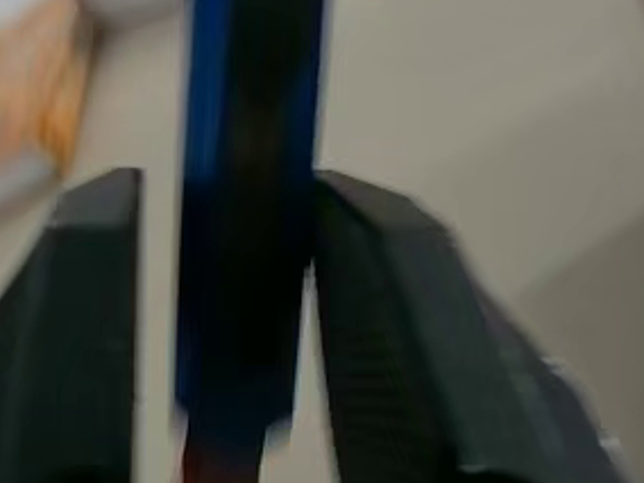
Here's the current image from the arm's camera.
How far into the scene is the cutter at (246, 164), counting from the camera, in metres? The camera is 0.089 m from the cutter at (246, 164).
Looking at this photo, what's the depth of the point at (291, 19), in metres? About 0.086 m.
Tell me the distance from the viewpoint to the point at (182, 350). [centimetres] Somewhere near 9.7 cm.
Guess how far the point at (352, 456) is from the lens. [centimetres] Looks like 8.4 cm.
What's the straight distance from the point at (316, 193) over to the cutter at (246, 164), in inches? 0.3 in
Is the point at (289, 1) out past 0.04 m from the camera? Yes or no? yes
